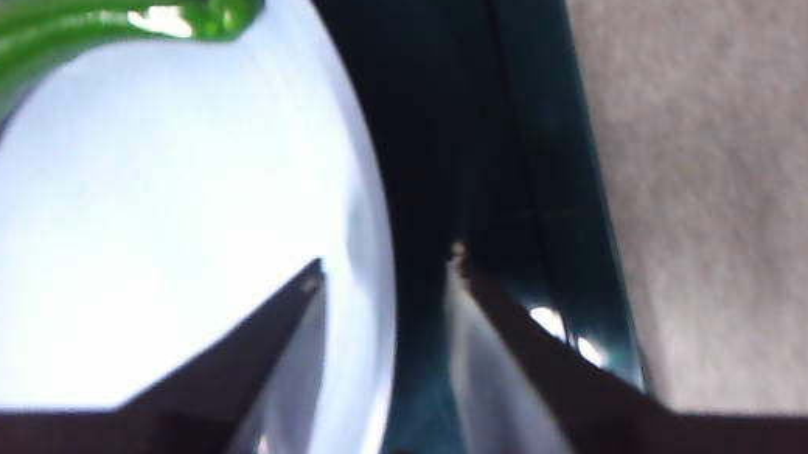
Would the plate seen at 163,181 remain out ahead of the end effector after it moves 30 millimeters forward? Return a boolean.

true

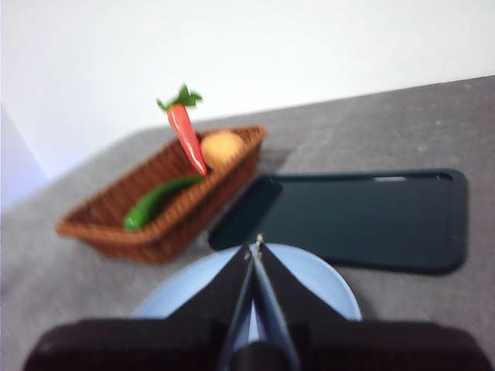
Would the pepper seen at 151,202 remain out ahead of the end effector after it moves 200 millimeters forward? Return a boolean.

true

